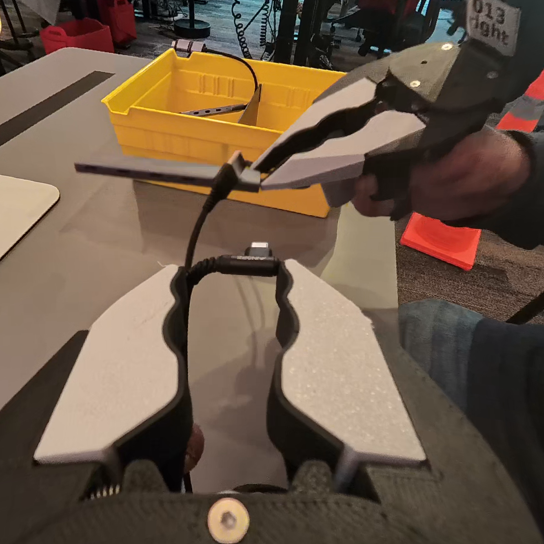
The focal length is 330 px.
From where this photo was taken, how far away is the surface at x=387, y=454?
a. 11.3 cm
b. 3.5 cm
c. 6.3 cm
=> c. 6.3 cm
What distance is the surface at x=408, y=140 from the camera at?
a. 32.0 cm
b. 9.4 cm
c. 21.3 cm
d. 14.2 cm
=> c. 21.3 cm
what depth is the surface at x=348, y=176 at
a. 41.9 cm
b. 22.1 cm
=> b. 22.1 cm
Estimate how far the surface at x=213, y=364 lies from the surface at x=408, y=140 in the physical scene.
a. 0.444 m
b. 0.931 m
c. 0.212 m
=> c. 0.212 m
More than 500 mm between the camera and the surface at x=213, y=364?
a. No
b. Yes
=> a. No
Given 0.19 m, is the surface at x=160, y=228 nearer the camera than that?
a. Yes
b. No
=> b. No
